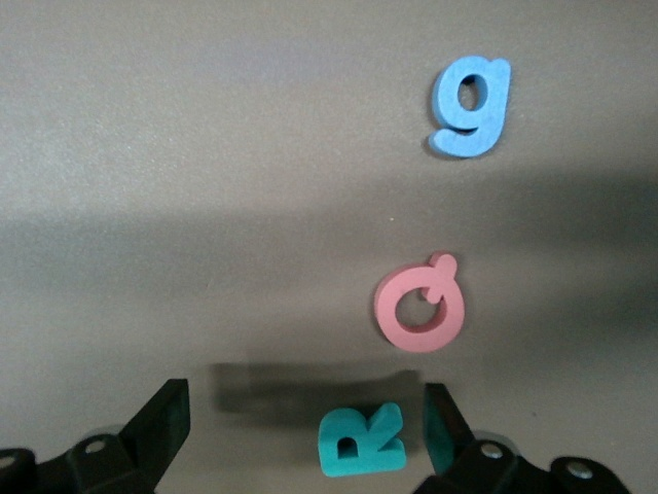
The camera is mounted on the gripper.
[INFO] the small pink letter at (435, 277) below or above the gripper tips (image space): above
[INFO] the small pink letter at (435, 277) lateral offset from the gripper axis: 4.8cm to the right
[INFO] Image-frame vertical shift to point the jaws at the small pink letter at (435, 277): up
